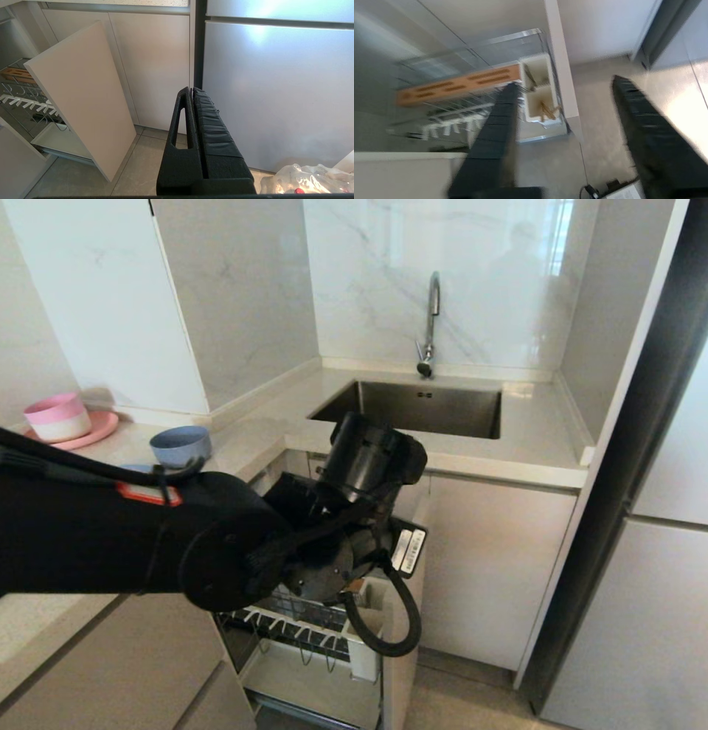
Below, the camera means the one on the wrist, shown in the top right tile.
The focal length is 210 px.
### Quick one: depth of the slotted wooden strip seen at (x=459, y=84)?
I'd estimate 54.4 cm.

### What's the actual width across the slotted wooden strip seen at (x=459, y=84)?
Close to 5.1 cm.

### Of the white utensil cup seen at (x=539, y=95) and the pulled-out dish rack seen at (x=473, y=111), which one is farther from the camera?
I'd go with the pulled-out dish rack.

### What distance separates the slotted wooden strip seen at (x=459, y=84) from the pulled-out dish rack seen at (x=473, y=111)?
Estimated: 10.4 cm.

